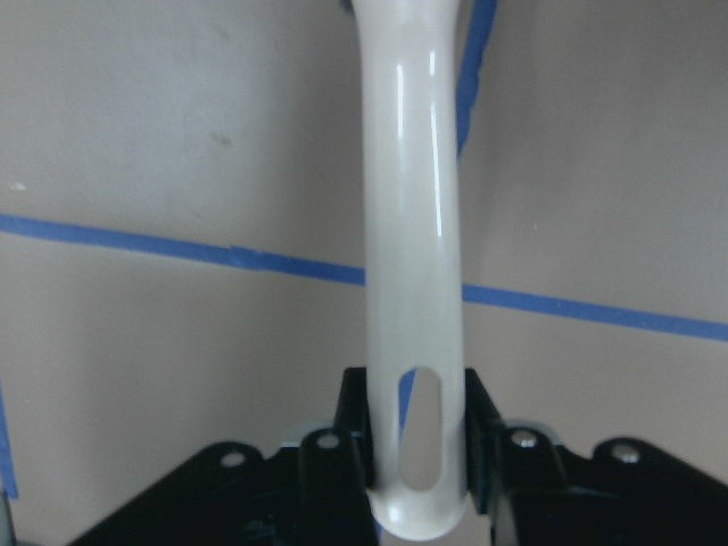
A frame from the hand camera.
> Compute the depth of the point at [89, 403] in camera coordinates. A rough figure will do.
About 32 cm
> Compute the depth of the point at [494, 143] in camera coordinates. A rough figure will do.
About 25 cm
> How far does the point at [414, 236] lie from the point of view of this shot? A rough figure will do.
About 14 cm
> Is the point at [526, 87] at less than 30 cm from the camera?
Yes
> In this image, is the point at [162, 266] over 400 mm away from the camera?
No
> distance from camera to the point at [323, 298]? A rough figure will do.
About 29 cm
